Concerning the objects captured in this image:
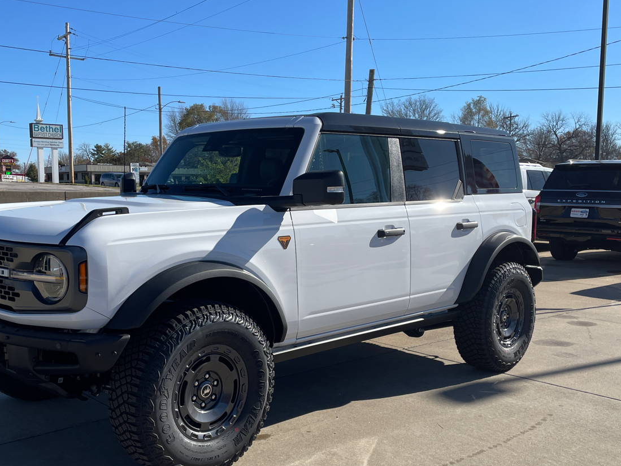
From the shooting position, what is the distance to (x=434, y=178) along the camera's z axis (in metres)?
5.10

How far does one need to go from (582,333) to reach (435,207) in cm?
322

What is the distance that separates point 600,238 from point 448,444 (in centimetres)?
957

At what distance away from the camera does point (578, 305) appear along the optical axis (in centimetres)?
893

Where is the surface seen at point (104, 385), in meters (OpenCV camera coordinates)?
(-1.05, 0.78, 3.31)

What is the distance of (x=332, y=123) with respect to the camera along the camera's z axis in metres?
4.34

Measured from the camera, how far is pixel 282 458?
12.3 ft

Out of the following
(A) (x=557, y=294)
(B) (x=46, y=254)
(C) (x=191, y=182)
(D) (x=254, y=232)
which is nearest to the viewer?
(B) (x=46, y=254)

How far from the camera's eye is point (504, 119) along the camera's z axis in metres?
73.1

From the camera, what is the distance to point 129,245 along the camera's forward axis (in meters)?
3.19

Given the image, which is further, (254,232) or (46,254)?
(254,232)

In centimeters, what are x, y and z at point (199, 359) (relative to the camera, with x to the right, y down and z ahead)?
(-58, 66, 343)

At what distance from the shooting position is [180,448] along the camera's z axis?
10.8 feet

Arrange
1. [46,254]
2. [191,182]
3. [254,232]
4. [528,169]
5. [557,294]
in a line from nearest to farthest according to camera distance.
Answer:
1. [46,254]
2. [254,232]
3. [191,182]
4. [557,294]
5. [528,169]

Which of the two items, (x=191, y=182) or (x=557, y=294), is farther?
(x=557, y=294)

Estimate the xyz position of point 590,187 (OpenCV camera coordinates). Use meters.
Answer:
(5.16, -0.83, 12.65)

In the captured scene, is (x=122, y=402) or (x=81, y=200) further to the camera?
(x=81, y=200)

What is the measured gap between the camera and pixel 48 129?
66929 mm

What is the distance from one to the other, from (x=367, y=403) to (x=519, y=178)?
259cm

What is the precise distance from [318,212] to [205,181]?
0.86 metres

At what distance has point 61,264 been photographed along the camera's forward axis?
10.1 ft

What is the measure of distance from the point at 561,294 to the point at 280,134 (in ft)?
22.5

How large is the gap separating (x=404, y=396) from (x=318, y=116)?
213 cm
